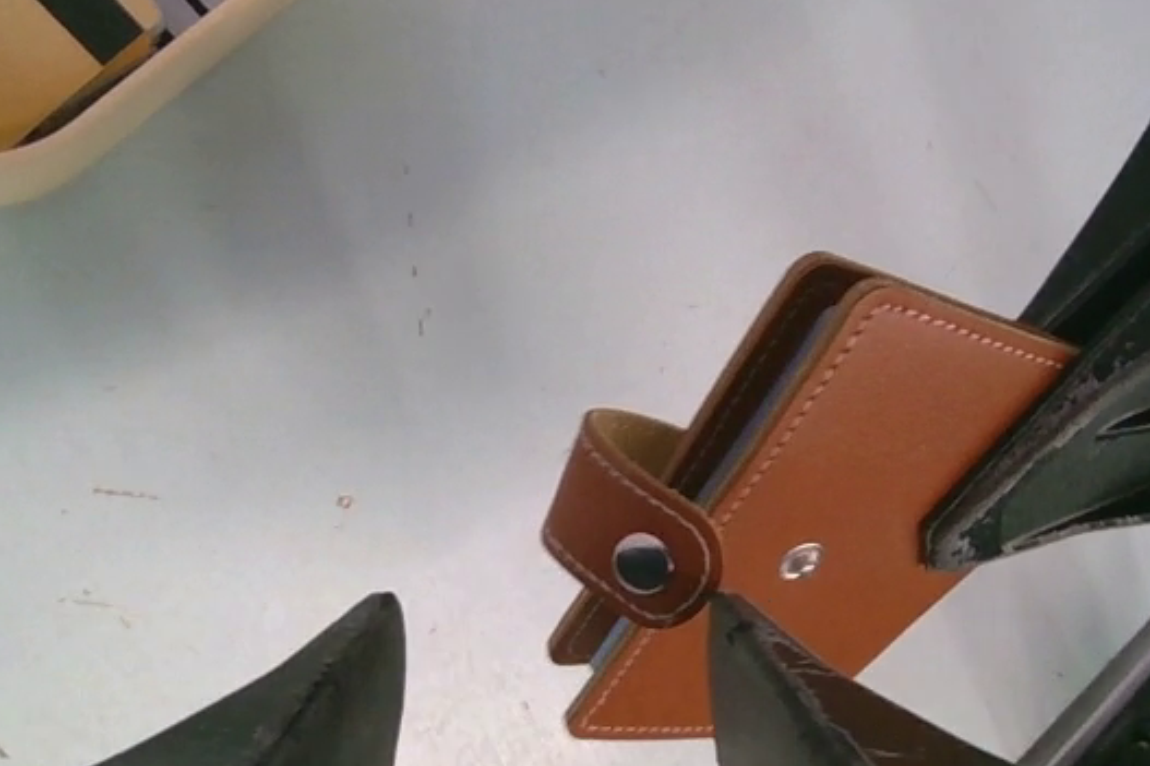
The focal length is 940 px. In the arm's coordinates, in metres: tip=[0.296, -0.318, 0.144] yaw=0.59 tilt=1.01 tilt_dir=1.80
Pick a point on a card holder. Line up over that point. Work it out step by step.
Card holder: pixel (767, 503)
Spot straight below the gripper: (326, 580)
Error right in the picture ≈ 0.032 m
Error up in the picture ≈ 0.018 m
Picture right, in the arm's axes = (cos(yaw), sin(yaw)) = (cos(0.59), sin(0.59)) = (0.831, 0.556)
Picture up, in the arm's axes = (-sin(yaw), cos(yaw)) = (-0.556, 0.831)
Move = error right × picture right + error up × picture up = 0.032 × (0.831, 0.556) + 0.018 × (-0.556, 0.831) = (0.017, 0.033) m
New position = tip + move = (0.296, -0.318) + (0.017, 0.033) = (0.313, -0.285) m
Length of the move = √(0.017² + 0.033²) = 0.037 m
Lined up to begin with (within 0.02 m)? 0.037 ≥ 0.02, so no
